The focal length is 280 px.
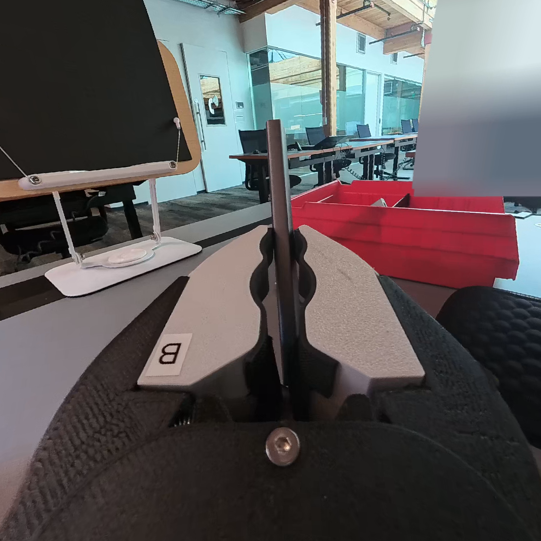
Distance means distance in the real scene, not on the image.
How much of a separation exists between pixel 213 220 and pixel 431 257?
0.554 metres

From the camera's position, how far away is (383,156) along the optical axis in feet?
14.116

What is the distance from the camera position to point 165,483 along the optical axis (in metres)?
0.049

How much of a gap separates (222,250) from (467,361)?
0.083 meters

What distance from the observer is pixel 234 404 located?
227mm

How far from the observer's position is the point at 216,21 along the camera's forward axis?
4.626 meters

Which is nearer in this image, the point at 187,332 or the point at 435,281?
the point at 187,332

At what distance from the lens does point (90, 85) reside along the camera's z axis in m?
0.424

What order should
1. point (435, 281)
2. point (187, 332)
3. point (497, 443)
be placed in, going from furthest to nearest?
point (435, 281)
point (187, 332)
point (497, 443)

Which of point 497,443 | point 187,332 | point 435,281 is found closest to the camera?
point 497,443

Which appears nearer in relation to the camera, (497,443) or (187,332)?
(497,443)

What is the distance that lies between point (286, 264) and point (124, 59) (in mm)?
530

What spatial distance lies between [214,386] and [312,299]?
36 millimetres

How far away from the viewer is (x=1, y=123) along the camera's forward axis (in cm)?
36.7

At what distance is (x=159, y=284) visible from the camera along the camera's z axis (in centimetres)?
43.7

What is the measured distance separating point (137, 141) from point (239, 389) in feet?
1.669

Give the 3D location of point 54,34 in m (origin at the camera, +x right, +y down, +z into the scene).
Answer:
(-0.304, -0.336, 0.397)

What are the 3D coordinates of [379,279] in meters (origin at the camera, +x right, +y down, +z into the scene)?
(0.036, 0.003, 0.092)

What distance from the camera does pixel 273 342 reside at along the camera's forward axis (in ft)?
0.963

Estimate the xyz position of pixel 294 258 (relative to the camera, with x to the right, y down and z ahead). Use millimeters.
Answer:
(12, -6, 131)

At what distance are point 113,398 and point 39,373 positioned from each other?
0.972 ft

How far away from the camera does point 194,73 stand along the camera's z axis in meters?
4.639
